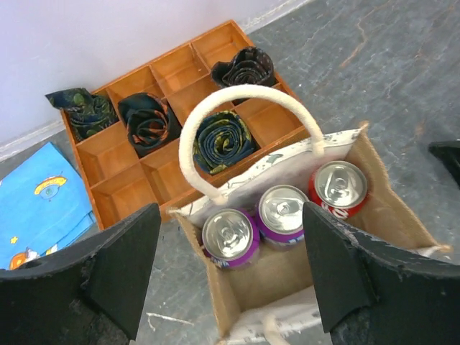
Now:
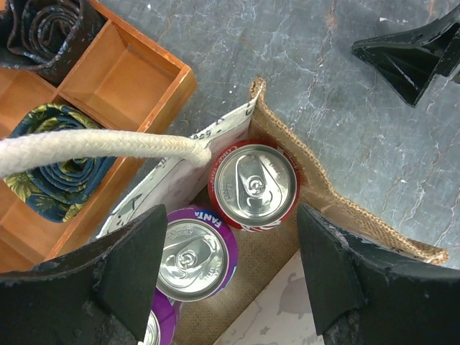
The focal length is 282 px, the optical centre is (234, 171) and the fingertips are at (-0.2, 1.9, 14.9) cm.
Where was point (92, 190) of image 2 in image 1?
[229, 165]
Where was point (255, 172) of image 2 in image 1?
[343, 177]
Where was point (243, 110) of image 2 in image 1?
[352, 133]
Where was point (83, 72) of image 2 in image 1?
[251, 104]
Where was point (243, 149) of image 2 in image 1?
[340, 162]
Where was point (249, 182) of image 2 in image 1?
[336, 181]
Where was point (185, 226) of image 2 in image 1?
[290, 190]
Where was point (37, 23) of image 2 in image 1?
[238, 73]
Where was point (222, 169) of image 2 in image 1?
[323, 169]
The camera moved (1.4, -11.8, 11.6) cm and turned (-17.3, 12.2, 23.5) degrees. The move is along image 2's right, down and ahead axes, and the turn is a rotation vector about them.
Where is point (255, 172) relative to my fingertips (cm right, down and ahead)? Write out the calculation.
Match in image 1: (343, 177)
Lens distortion: small
With the camera's turn undone = (343, 177) rotated by (17.3, -12.2, -23.5) degrees = (260, 61)
Disparity in y = 61 - 172 = -111 px
Pixels from centre = 61 - 171 = -110 px
Depth = (focal length · move down - pixels from centre · move ahead) / disparity = (282 · (-11.8) - (-110) · 11.6) / (-111) = (-3327.6 - (-1276)) / (-111) = -2051.6 / (-111) = 18.5 cm
Right of the camera = (x - centre x) · depth / focal length = (255 - 234) · 18.5 / 282 = 1.4 cm
Down from the camera = (y - centre y) · depth / focal length = (172 - 171) · 18.5 / 282 = 0.1 cm
Offset = (right, down, depth) - fingertips = (1.4, 0.1, 18.5) - (-0.2, 1.9, 14.9) = (1.6, -1.8, 3.6) cm
If I closed now, would that point be between the fingertips? no
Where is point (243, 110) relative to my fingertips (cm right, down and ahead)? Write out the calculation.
Match in image 1: (352, 133)
Lens distortion: small
With the camera's turn undone = (352, 133) rotated by (17.3, -12.2, -23.5) degrees = (253, 11)
Disparity in y = 11 - 110 = -99 px
Pixels from centre = 11 - 171 = -160 px
Depth = (focal length · move down - pixels from centre · move ahead) / disparity = (282 · (-11.8) - (-160) · 11.6) / (-99) = (-3327.6 - (-1856)) / (-99) = -1471.6 / (-99) = 14.9 cm
Right of the camera = (x - centre x) · depth / focal length = (243 - 234) · 14.9 / 282 = 0.5 cm
Down from the camera = (y - centre y) · depth / focal length = (110 - 171) · 14.9 / 282 = -3.2 cm
Offset = (right, down, depth) - fingertips = (0.5, -3.2, 14.9) - (-0.2, 1.9, 14.9) = (0.7, -5.1, 0.0) cm
If I closed now, would that point be between the fingertips? no
